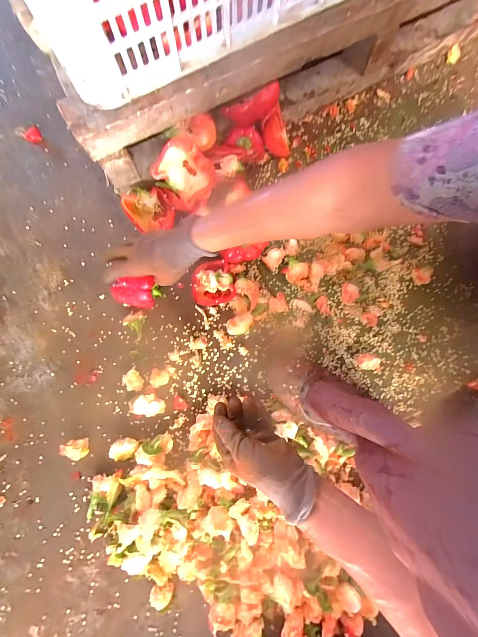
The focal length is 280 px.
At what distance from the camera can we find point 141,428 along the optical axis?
0.480 metres

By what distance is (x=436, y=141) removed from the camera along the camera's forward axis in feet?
0.645

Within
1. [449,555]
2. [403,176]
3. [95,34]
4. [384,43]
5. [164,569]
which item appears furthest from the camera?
[384,43]

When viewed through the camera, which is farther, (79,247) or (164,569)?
(79,247)

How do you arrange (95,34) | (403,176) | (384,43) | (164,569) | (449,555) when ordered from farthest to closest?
(384,43) → (164,569) → (95,34) → (403,176) → (449,555)

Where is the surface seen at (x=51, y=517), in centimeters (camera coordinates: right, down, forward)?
(-31.1, 32.9, 45.7)

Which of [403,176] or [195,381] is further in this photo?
[195,381]

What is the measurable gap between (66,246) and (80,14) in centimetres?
34.4

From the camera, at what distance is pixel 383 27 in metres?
0.477

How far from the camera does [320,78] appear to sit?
20.63 inches

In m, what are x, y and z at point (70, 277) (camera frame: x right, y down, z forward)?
(-0.320, -0.079, 0.524)

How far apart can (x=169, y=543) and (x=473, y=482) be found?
430 mm

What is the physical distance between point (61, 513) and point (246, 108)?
29.34 inches

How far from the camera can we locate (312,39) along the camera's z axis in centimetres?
43.9

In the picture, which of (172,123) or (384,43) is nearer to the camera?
(172,123)

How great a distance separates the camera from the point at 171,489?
0.453 metres

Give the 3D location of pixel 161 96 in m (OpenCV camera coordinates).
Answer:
(-0.114, -0.329, 0.408)

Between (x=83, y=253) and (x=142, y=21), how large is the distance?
359mm

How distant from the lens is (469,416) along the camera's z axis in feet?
1.520

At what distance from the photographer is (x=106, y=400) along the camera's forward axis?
1.596 ft

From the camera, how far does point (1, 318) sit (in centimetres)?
50.9

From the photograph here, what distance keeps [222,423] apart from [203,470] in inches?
5.46

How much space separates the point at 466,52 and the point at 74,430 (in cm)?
113.6
